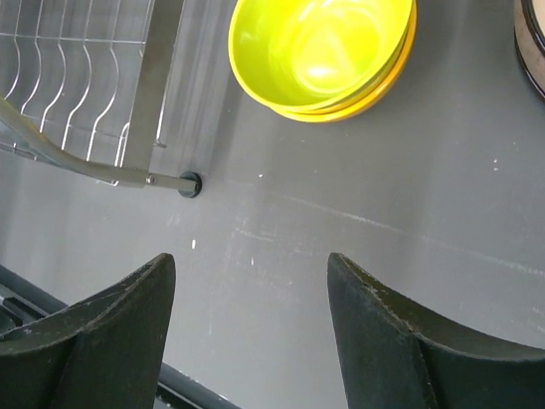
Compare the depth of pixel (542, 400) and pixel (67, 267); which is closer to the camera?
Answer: It looks like pixel (542, 400) is nearer.
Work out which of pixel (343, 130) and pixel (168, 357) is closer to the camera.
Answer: Pixel (343, 130) is nearer the lens.
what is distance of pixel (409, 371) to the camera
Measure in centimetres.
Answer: 7.1 centimetres, roughly.
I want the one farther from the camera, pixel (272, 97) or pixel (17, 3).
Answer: It's pixel (17, 3).
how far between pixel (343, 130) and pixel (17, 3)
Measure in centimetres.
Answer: Looks like 47.3 centimetres.
